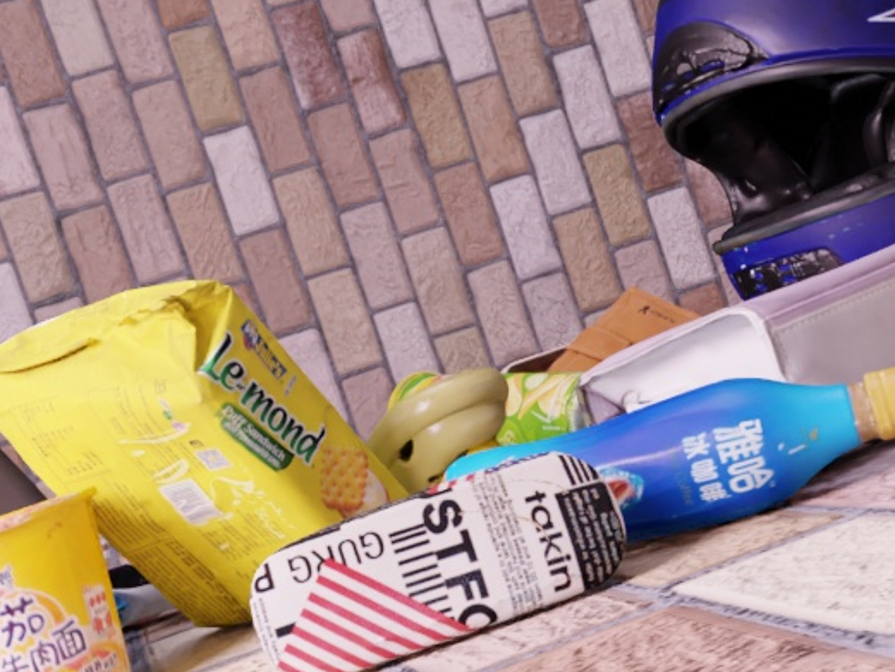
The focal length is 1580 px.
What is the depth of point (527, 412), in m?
1.148
